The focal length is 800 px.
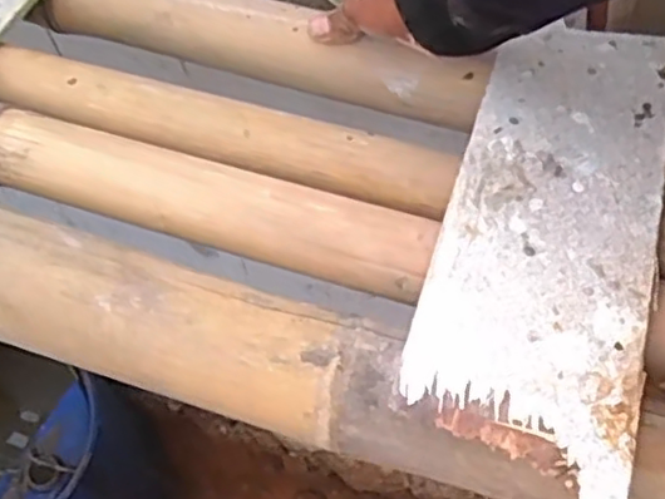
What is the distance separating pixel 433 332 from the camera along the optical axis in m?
0.415

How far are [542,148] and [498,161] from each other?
0.102 feet

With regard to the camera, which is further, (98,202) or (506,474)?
(98,202)

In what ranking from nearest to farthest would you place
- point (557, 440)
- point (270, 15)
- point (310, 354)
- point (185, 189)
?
point (557, 440) → point (310, 354) → point (185, 189) → point (270, 15)

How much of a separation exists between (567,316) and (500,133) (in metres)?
0.138

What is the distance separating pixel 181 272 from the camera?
461 mm

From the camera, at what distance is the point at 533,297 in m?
0.430

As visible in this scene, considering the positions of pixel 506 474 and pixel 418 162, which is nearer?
pixel 506 474

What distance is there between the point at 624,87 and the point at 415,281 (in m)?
0.210

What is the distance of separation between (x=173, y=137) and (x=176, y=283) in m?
0.121

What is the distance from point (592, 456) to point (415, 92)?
0.971ft

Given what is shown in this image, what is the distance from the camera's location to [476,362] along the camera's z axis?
0.406 meters

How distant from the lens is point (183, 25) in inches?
24.14

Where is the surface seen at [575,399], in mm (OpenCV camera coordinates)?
(120, 74, 396)

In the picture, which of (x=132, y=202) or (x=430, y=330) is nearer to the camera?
(x=430, y=330)

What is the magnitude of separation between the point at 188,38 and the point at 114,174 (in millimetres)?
166

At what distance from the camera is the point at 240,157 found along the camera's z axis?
52.2 cm

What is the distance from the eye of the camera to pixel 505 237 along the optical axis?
17.95 inches

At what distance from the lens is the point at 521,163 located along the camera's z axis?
19.35 inches

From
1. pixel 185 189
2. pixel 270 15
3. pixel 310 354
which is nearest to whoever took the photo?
pixel 310 354

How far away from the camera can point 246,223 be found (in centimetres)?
48.0

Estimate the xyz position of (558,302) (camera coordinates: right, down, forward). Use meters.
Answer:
(0.122, 0.029, 0.429)

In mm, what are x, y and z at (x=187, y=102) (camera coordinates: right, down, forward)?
(-97, -99, 539)
